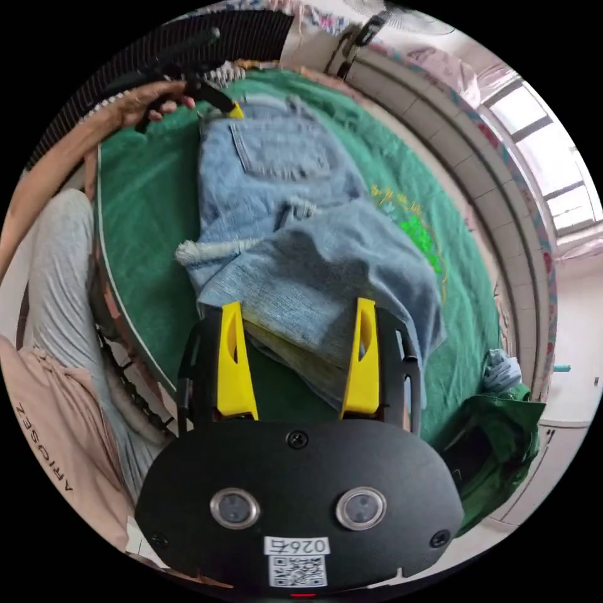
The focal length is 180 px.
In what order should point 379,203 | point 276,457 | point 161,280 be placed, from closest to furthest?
point 276,457, point 161,280, point 379,203

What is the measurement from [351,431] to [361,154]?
529 mm

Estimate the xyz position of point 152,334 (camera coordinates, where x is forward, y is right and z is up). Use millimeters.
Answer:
(180, -200, -36)

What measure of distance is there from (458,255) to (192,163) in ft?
2.143

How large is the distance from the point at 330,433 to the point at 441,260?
465 millimetres

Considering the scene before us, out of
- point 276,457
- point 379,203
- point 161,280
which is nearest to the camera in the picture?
point 276,457

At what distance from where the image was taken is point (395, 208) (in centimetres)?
33.0

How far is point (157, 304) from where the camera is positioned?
0.186 metres

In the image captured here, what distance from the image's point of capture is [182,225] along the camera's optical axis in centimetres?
19.9

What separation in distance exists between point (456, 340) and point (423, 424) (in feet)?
0.688

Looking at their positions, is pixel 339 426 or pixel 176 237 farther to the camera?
pixel 176 237

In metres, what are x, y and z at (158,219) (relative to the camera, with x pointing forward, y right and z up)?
(0.191, -0.217, 0.129)

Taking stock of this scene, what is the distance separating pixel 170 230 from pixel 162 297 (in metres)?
0.095

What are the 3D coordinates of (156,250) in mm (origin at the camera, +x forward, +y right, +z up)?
(189, -206, 78)

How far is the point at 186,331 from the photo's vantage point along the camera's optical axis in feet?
0.632

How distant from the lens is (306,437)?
0.151 feet

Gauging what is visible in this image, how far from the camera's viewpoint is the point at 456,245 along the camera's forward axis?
372 millimetres

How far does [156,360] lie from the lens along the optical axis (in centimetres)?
17.8

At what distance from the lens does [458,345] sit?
0.328 m

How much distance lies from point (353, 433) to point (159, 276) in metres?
0.266

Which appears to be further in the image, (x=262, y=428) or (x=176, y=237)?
(x=176, y=237)

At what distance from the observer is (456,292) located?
13.63 inches

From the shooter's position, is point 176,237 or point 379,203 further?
point 379,203
